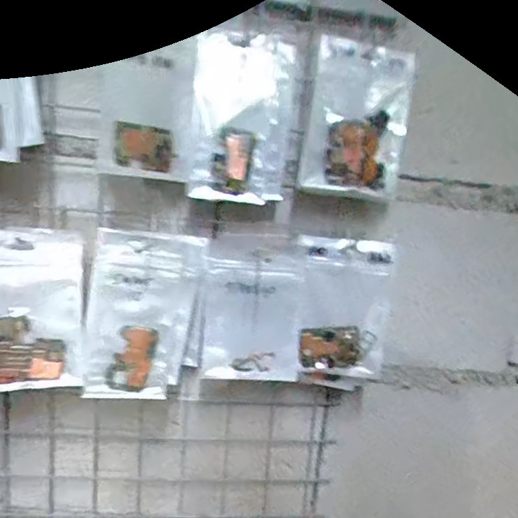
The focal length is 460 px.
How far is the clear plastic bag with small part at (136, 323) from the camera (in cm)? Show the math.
Opposite edges: (152, 231), (131, 399)
Physical size ≈ 17.5 cm
Apparent size = sqrt((152 - 131)^2 + (399 - 231)^2) = 169 px
Distance from the camera = focal length * physical size / apparent size = 460 * 17.5 / 169 = 47.6 cm
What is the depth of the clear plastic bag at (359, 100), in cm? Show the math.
Opposite edges: (370, 42), (343, 197)
Physical size ≈ 16.5 cm
Apparent size = sqrt((370 - 343)^2 + (197 - 42)^2) = 157 px
Distance from the camera = focal length * physical size / apparent size = 460 * 16.5 / 157 = 48.3 cm
